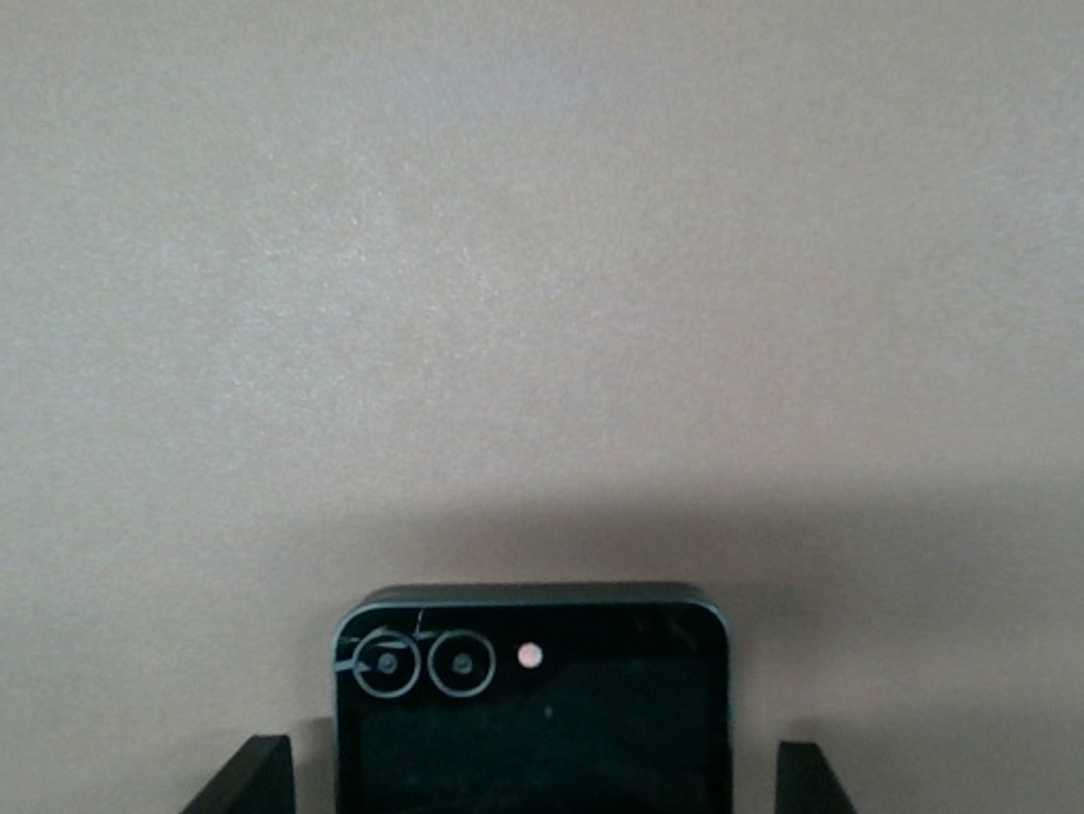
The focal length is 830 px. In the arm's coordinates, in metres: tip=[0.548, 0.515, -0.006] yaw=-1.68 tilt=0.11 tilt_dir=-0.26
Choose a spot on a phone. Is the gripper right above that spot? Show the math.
Phone: at (536, 740)
Where the gripper would land: (542, 761)
Offset right in the image ≈ -0.001 m
Offset up in the image ≈ 0.010 m
Image right, in the arm's axes = (cos(yaw), sin(yaw)) = (cos(-1.68), sin(-1.68)) = (-0.109, -0.994)
Image up, in the arm's axes = (-sin(yaw), cos(yaw)) = (0.994, -0.109)
Move = offset right × image right + offset up × image up = -0.001 × (-0.109, -0.994) + 0.010 × (0.994, -0.109) = (0.010, 0.000) m
Target = tip + move = (0.548, 0.515) + (0.010, 0.000) = (0.558, 0.515) m
Length of the move = √(0.010² + 0.000²) = 0.010 m
Lined up (within 0.02 m)? 0.010 < 0.02, so yes
